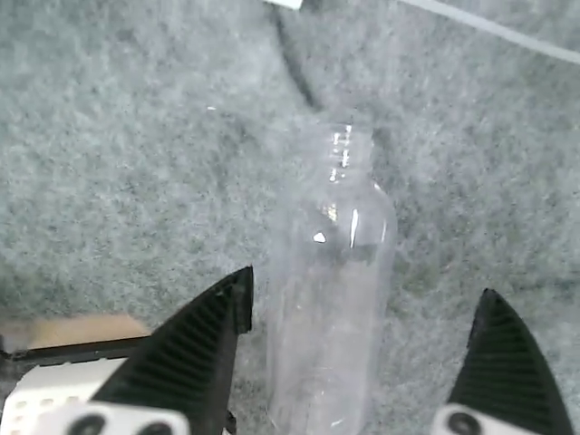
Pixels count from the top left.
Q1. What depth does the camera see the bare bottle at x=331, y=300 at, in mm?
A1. About 167 mm.

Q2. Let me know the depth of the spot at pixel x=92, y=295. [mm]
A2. About 166 mm.

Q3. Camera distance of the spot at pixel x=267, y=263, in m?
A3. About 0.164 m.

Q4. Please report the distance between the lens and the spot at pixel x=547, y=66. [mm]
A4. About 141 mm.

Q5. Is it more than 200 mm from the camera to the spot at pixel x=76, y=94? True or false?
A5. False.

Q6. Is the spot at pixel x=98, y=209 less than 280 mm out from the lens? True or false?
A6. True.

